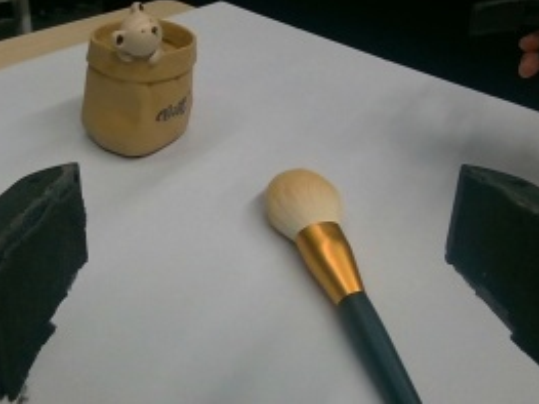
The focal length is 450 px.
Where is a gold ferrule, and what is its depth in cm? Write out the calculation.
Position in the image: (322, 243)
Edges: (312, 224), (347, 294)
Size in pixels = sqrt((347 - 312)^2 + (294 - 224)^2) = 78 px
True size ≈ 4.4 cm
Distance = focal length * true size / size in pixels = 450 * 4.4 / 78 = 25.4 cm
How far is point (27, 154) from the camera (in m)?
0.31
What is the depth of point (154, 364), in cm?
20.5
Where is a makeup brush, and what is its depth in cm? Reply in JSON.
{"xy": [304, 204], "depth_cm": 26.6}
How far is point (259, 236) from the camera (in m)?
0.28
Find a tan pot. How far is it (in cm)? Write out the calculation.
Position in the image: (136, 113)
Edges: (86, 82), (190, 92)
Size in pixels = sqrt((190 - 86)^2 + (92 - 82)^2) = 104 px
True size ≈ 7.3 cm
Distance = focal length * true size / size in pixels = 450 * 7.3 / 104 = 31.6 cm
